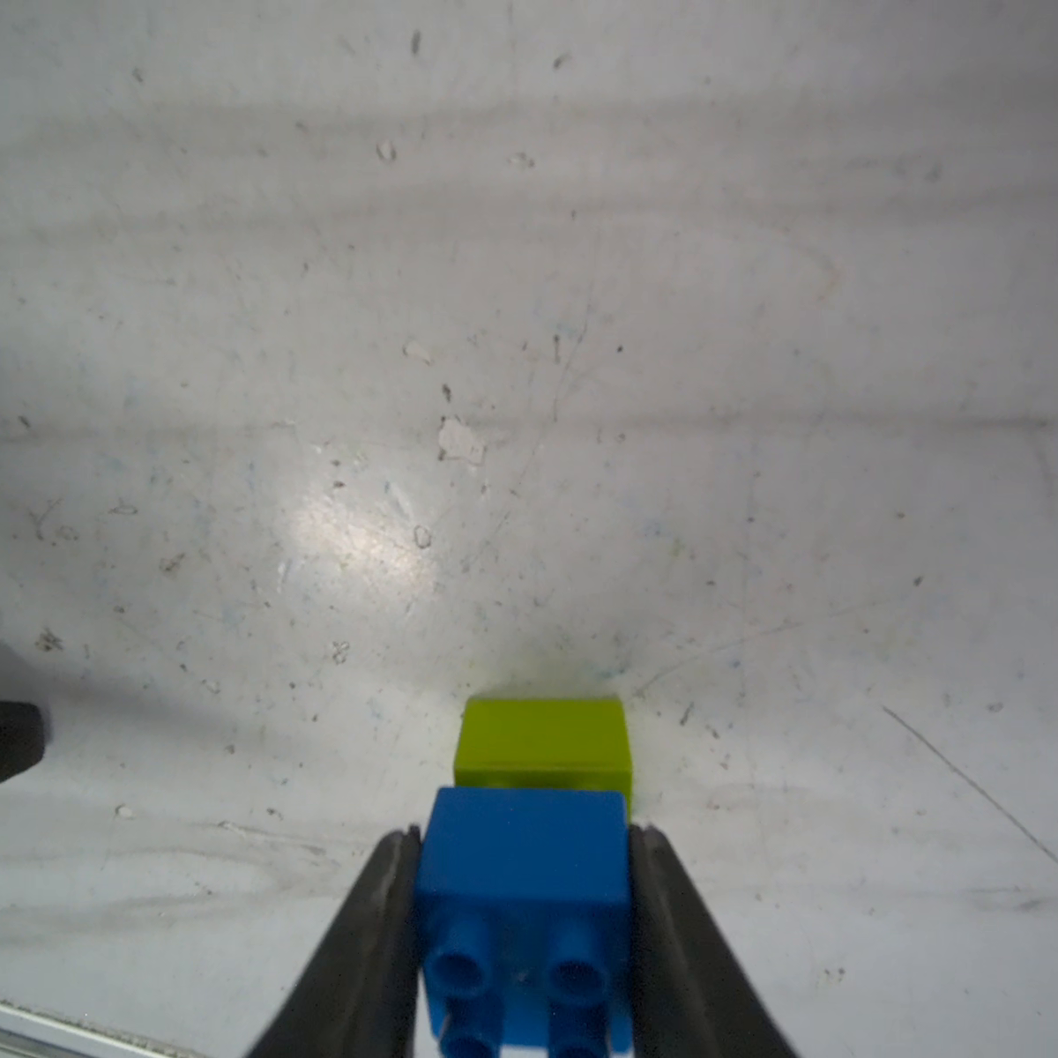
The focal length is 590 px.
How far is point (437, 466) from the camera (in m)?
0.11
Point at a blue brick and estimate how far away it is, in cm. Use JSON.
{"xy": [522, 869], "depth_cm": 8.5}
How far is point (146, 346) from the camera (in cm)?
10.2
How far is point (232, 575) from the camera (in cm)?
11.5
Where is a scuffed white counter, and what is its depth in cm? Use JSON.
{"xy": [341, 322], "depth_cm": 9.9}
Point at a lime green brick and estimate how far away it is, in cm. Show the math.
Position in the image: (546, 740)
Endpoints: (461, 728), (631, 758)
Size in pixels = √((631 − 461)² + (758 − 728)²) = 173 px
Real size ≈ 3.1 cm
Depth = focal length × real size / size in pixels = 590 × 3.1 / 173 = 10.6 cm
